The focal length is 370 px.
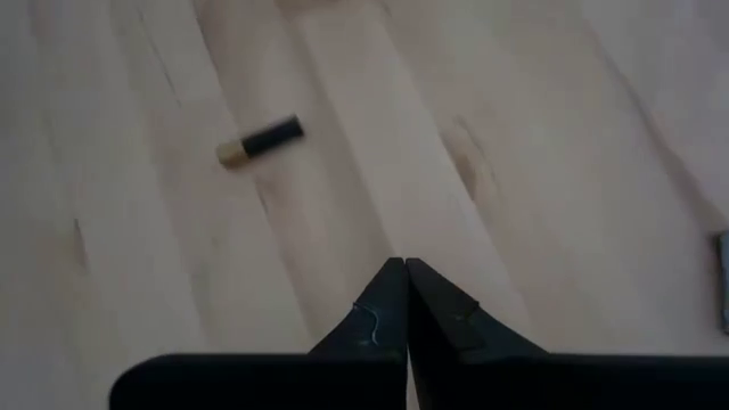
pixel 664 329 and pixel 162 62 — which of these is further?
pixel 162 62

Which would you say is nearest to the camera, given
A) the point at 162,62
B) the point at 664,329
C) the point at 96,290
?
the point at 664,329

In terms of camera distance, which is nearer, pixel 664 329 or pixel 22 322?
pixel 664 329

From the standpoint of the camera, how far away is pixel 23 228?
7.54 inches

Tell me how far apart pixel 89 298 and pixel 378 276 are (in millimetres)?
169

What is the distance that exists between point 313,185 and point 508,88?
4.13 inches

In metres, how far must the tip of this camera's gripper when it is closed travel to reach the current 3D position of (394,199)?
0.067

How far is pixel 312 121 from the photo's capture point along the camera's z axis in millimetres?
185

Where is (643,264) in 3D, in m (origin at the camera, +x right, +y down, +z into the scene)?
(0.117, 0.024, 0.155)

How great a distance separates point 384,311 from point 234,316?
123 mm

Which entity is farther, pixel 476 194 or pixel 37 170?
pixel 37 170

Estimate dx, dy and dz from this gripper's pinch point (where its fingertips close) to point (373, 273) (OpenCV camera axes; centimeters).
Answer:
(-0.8, 1.2, 5.8)

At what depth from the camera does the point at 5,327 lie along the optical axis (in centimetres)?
18.2

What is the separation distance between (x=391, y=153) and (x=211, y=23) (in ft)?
0.417

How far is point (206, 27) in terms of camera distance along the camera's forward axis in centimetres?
20.3

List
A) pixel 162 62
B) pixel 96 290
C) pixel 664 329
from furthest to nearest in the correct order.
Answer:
pixel 162 62, pixel 96 290, pixel 664 329

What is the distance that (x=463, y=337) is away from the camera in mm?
61

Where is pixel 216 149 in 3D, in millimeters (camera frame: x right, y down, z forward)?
(-76, -29, 188)

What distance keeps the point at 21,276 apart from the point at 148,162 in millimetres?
86

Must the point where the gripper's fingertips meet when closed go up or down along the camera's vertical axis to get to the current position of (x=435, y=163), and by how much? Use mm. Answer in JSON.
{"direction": "up", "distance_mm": 39}

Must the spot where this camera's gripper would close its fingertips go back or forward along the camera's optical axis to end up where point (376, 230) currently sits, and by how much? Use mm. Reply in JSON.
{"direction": "forward", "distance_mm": 62}

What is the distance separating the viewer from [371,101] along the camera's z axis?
0.184 metres

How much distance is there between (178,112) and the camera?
0.195 metres

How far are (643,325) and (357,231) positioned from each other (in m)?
0.126

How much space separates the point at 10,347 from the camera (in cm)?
17.9

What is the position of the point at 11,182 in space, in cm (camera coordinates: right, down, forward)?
(-19.2, -1.3, 19.8)

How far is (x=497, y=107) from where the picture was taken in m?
0.176
